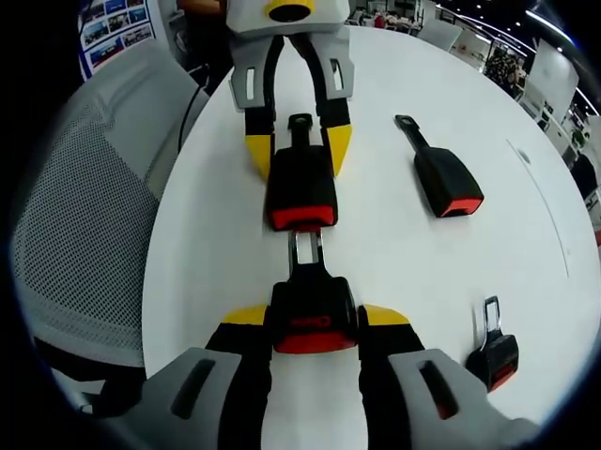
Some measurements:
The distance separating the surface at (408, 306) and the surface at (268, 176) is roughly 153 millimeters.
The Euclidean distance from the surface at (257, 259) to the surface at (300, 262) measures 34 millimeters.
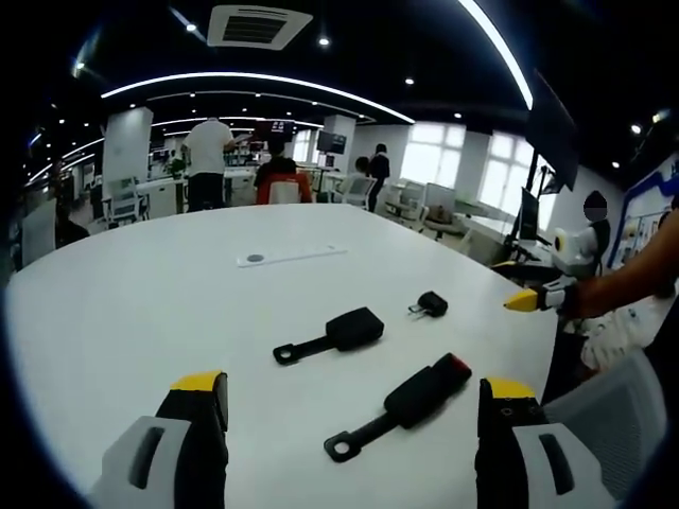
The distance separating the surface at (381, 284) and the surface at (171, 174) is roughly 4188 millimeters.
The Euclidean distance from the surface at (460, 113) to the surface at (247, 242) measures 5825 millimeters.
